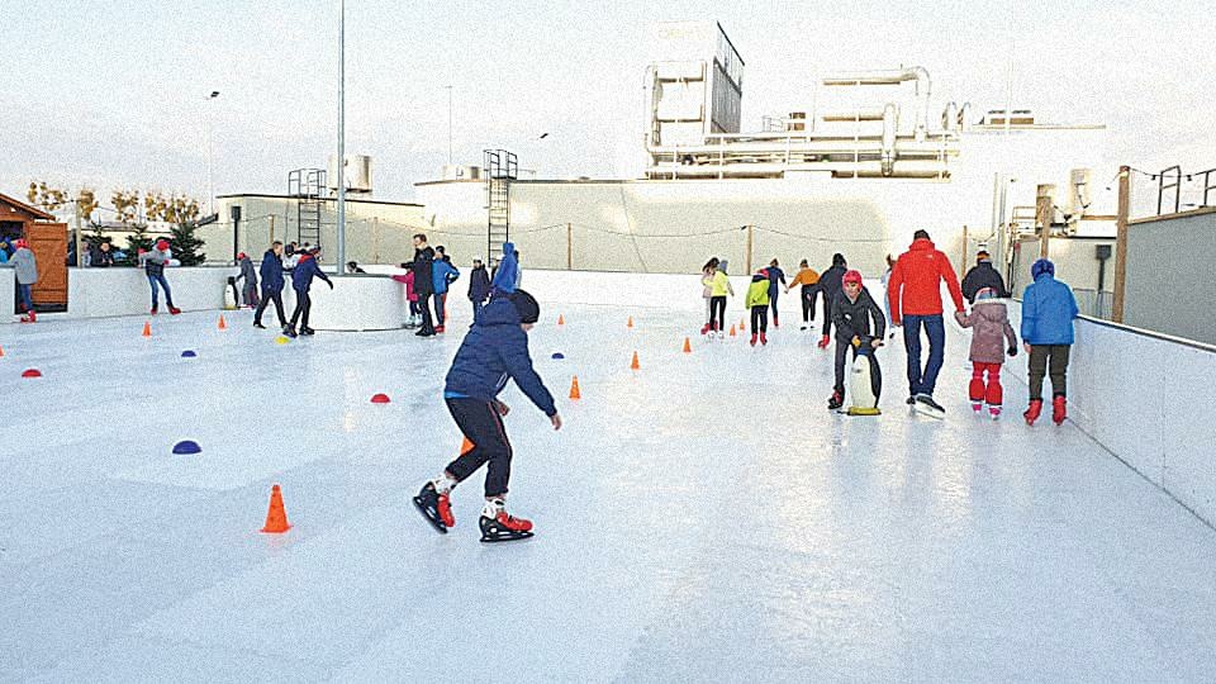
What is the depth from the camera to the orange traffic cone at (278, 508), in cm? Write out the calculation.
Edge pixels: (278, 484), (267, 533)
True size across the line of sight ≈ 28.1 cm
Size in pixels = √((278 - 267)² + (533 - 484)²) = 50 px
Focal length ≈ 950 px
Depth = focal length · true size / size in pixels = 950 · 28.1 / 50 = 533.9 cm
